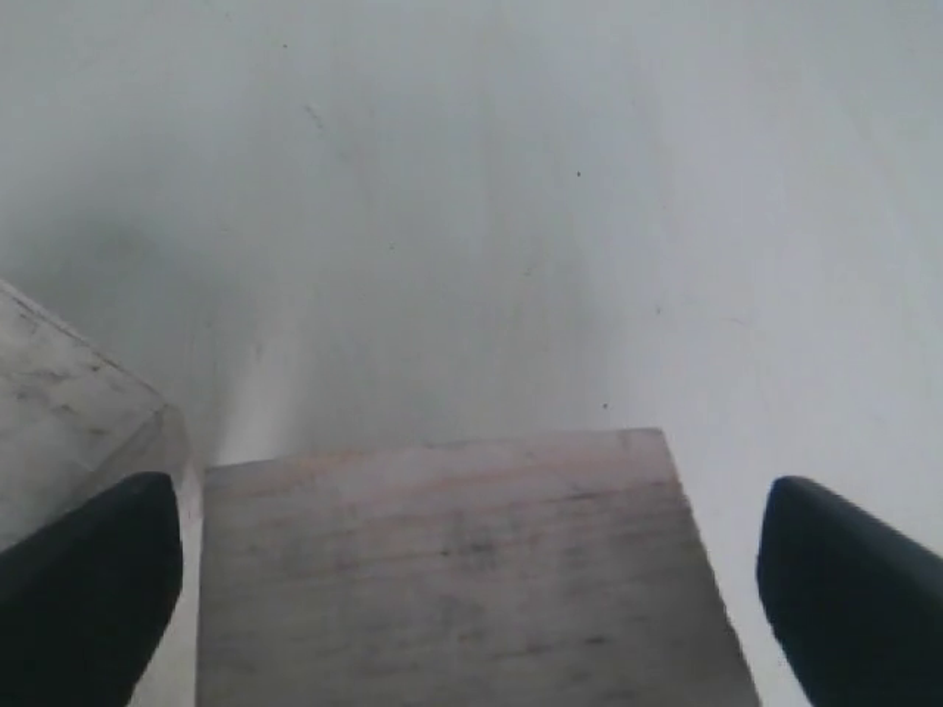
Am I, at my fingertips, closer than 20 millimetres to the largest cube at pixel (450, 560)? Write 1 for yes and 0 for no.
1
